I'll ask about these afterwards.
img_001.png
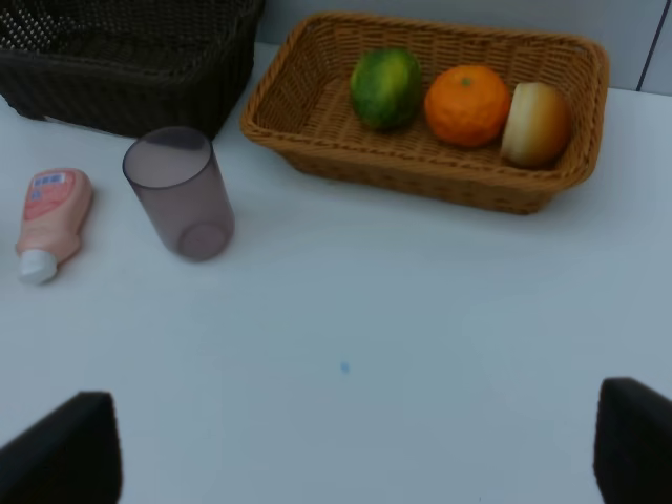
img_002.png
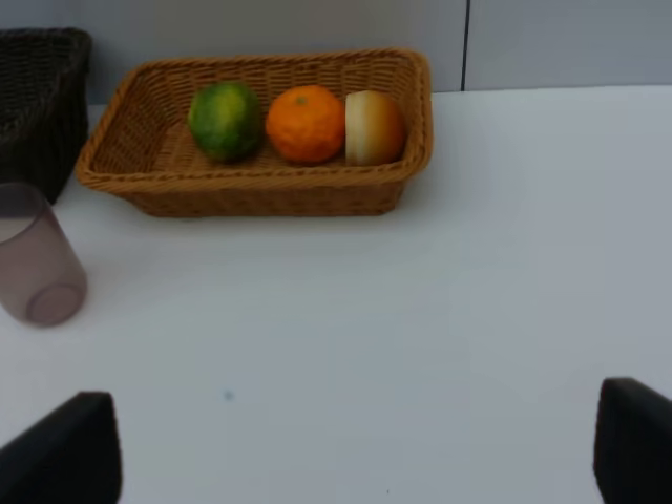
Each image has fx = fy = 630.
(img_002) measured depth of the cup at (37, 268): 0.407 m
